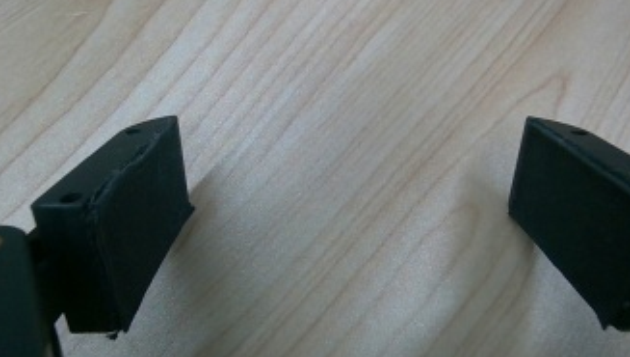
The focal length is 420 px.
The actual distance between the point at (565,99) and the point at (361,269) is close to 3.0 inches.
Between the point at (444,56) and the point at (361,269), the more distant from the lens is the point at (444,56).
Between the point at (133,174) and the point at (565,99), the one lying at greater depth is the point at (565,99).
